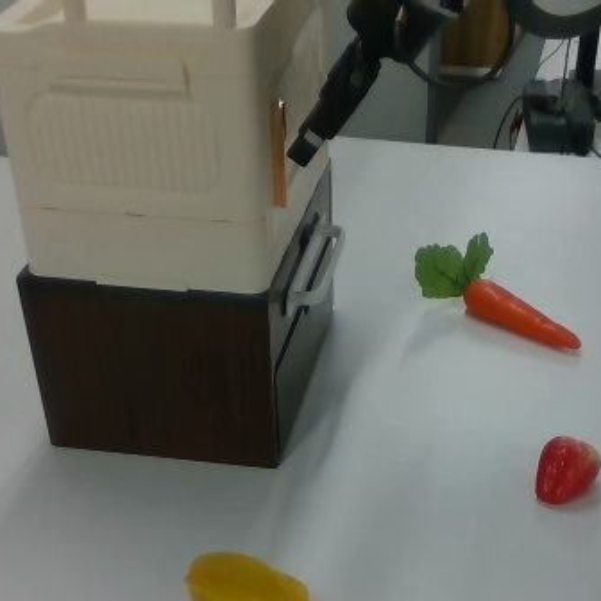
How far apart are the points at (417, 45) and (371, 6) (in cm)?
5.2
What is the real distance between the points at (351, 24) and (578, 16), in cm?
21.7
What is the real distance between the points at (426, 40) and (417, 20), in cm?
2.7
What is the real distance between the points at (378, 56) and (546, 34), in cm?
16.5
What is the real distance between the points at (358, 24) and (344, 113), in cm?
7.5
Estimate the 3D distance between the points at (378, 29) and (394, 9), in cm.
2.1
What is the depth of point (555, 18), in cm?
79.6
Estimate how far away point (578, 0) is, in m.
0.782
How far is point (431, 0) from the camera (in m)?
0.896
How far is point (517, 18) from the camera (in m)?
0.820
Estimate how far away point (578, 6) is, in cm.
78.5
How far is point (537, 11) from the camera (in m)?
0.796
